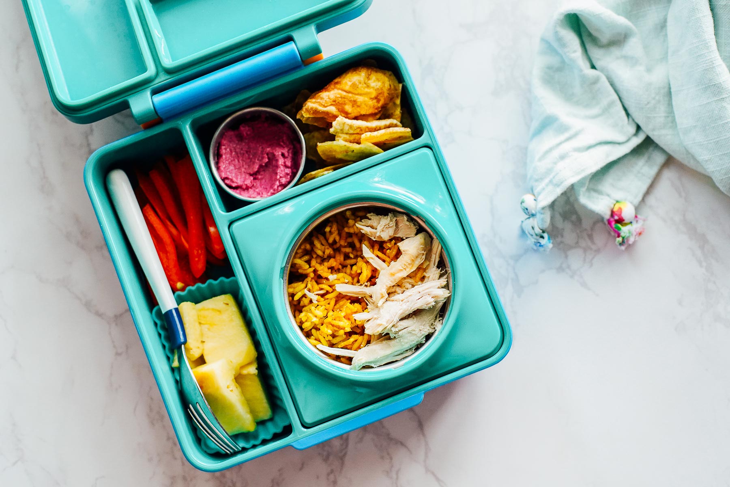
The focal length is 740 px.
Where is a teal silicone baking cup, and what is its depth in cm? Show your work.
Position in the image: (263, 365)
Edges: (196, 285), (266, 439)
Apparent size = √((266 − 196)² + (439 − 285)²) = 169 px
Real size ≈ 9.9 cm
Distance from the camera = focal length × real size ÷ apparent size = 740 × 9.9 ÷ 169 = 43.3 cm
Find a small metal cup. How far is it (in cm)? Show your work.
Position in the image: (236, 123)
Edges: (209, 159), (301, 131)
Apparent size = √((301 − 209)² + (159 − 131)²) = 96 px
Real size ≈ 5.5 cm
Distance from the camera = focal length × real size ÷ apparent size = 740 × 5.5 ÷ 96 = 42.4 cm
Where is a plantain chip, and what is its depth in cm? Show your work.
Position in the image: (352, 95)
Edges: (297, 114), (397, 80)
Apparent size = √((397 − 297)² + (114 − 80)²) = 106 px
Real size ≈ 6.0 cm
Distance from the camera = focal length × real size ÷ apparent size = 740 × 6.0 ÷ 106 = 41.9 cm
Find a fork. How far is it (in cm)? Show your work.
Position in the image: (166, 304)
Edges: (113, 171), (225, 453)
Apparent size = √((225 − 113)² + (453 − 171)²) = 303 px
Real size ≈ 17.4 cm
Distance from the camera = focal length × real size ÷ apparent size = 740 × 17.4 ÷ 303 = 42.5 cm
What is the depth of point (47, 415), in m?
0.477
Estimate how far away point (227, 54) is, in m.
0.413
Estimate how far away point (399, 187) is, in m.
0.403
